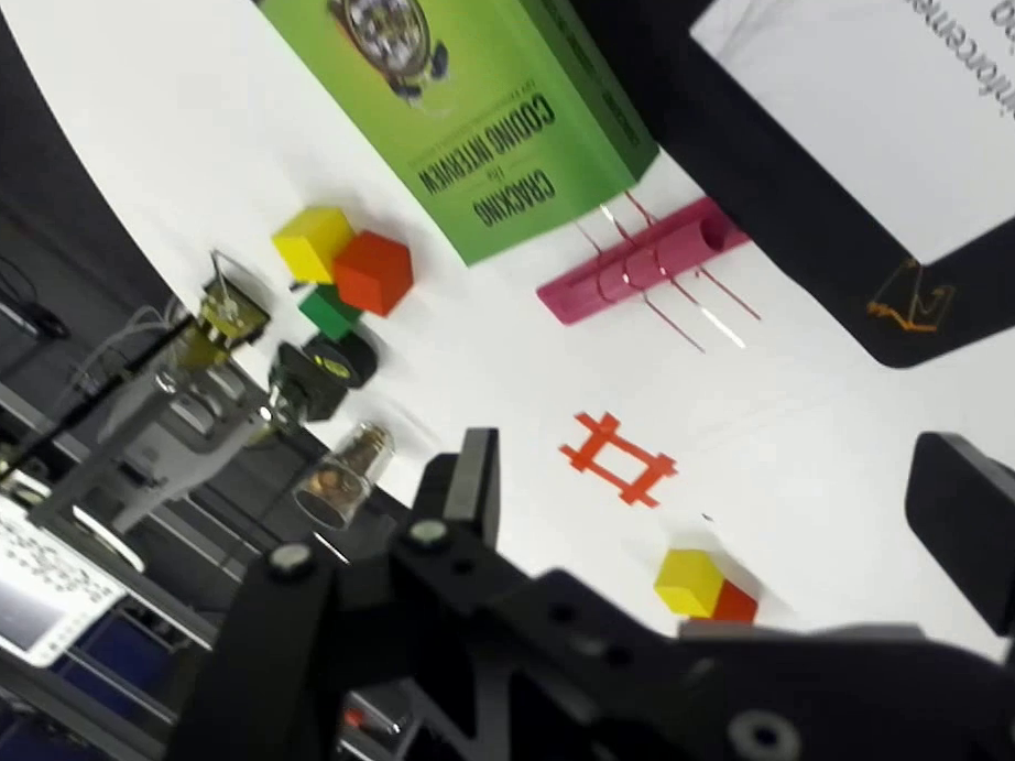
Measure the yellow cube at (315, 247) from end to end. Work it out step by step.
Actual size ≈ 7.0 cm
Edge pixels: (287, 264), (351, 227)
Size in pixels = √((351 - 287)² + (264 - 227)²) = 74 px
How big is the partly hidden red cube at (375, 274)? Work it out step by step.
Actual size ≈ 7.1 cm
Edge pixels: (335, 258), (409, 287)
Size in pixels = √((409 - 335)² + (287 - 258)²) = 79 px
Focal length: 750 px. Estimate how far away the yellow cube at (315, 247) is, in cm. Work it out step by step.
Distance = focal length · actual size / size in pixels = 750 · 7.0 / 74 = 70.9 cm
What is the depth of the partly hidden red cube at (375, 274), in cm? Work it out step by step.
Distance = focal length · actual size / size in pixels = 750 · 7.1 / 79 = 67.4 cm
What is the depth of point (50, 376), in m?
3.319
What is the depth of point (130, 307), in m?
2.974
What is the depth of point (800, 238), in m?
0.497
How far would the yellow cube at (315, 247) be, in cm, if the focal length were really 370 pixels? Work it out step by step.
Distance = focal length · actual size / size in pixels = 370 · 7.0 / 74 = 35.0 cm
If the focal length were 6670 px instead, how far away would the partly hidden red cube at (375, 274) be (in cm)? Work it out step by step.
Distance = focal length · actual size / size in pixels = 6670 · 7.1 / 79 = 599.5 cm
